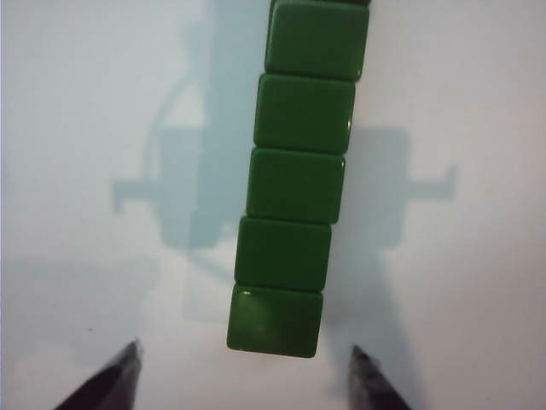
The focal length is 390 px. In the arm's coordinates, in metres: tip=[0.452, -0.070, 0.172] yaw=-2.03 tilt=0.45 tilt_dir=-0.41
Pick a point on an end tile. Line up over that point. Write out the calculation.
End tile: at (275, 320)
Going straight down, the gripper lands at: (265, 275)
Error right in the picture ≈ 0.006 m
Error up in the picture ≈ -0.023 m
Picture right, in the arm's axes = (cos(yaw), sin(yaw)) = (cos(-2.03), sin(-2.03)) = (-0.443, -0.896)
Picture up, in the arm's axes = (-sin(yaw), cos(yaw)) = (0.896, -0.443)
Move = error right * picture right + error up * picture up = 0.006 * (-0.443, -0.896) + (-0.023) * (0.896, -0.443) = (-0.023, 0.005) m
Goal = tip + move = (0.452, -0.070) + (-0.023, 0.005) = (0.429, -0.065) m
Length of the move = sqrt((-0.023)^2 + 0.005^2) = 0.024 m
Lined up before the move (within 0.02 m)? 0.024 >= 0.02, so no
